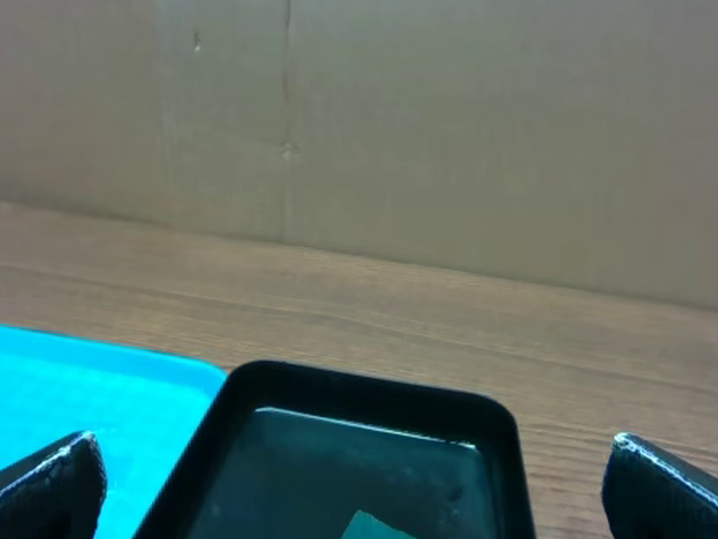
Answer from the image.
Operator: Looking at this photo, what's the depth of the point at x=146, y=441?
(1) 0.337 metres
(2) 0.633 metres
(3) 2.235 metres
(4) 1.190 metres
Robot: 1
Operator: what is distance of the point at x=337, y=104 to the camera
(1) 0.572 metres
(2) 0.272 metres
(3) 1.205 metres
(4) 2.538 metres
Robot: 1
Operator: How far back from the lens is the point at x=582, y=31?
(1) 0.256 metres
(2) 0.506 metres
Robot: 2
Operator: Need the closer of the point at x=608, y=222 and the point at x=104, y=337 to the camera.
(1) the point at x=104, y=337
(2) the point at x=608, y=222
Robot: 1
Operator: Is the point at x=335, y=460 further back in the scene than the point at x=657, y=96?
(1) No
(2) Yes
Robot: 1
